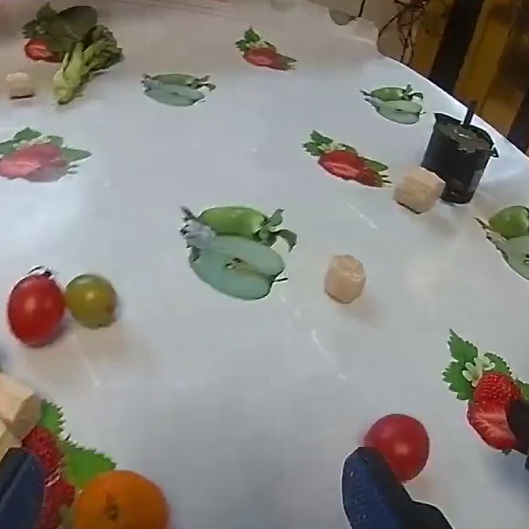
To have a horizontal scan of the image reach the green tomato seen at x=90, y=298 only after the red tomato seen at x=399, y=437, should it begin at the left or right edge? Right
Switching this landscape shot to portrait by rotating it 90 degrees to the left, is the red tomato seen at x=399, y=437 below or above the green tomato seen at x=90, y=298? Above
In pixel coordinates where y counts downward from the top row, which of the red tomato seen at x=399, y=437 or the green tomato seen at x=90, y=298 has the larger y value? The red tomato
